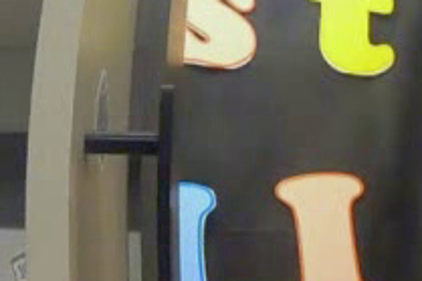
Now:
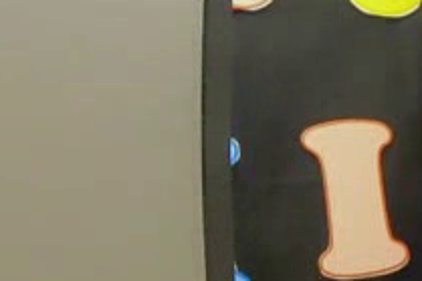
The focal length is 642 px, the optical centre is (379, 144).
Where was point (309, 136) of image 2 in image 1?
[284, 188]
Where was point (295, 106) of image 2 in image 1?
[270, 160]
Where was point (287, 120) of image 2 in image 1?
[262, 173]
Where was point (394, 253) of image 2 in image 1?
out of view
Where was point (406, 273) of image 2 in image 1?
out of view
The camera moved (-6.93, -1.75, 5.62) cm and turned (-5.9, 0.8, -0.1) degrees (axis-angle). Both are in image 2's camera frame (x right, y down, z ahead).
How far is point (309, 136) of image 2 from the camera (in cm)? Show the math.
Same point in image 1: (284, 188)
Lens distortion: too large to triangulate
Depth by eye: about 109.1 cm
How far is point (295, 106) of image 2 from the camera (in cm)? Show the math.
Same point in image 1: (270, 160)
Lens distortion: too large to triangulate
Depth by eye: about 108.9 cm
